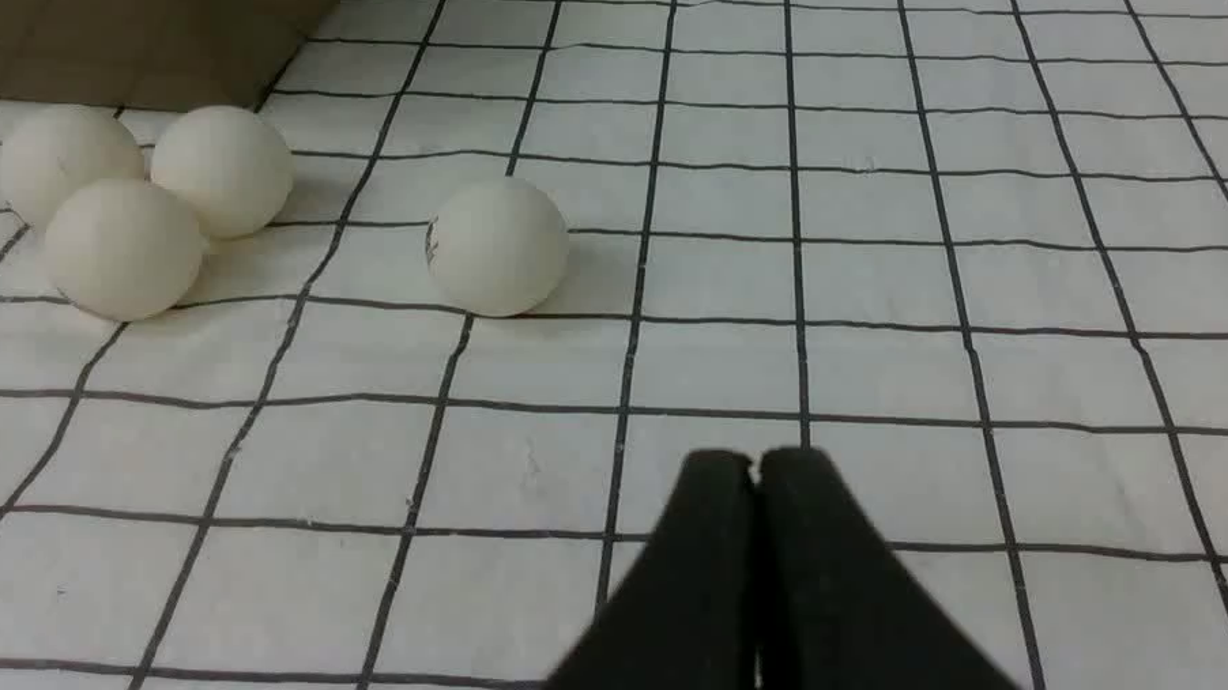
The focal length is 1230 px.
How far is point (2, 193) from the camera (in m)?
0.401
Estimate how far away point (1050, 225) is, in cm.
39.9
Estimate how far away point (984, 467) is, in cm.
31.5
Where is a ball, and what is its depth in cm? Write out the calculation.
Pixel: (498, 229)
Edge pixels: (433, 280), (561, 216)
Size in pixels = √((561 - 433)² + (280 - 216)²) = 143 px
Physical size ≈ 4.0 cm
Depth = focal length · physical size / size in pixels = 1230 · 4.0 / 143 = 34.4 cm
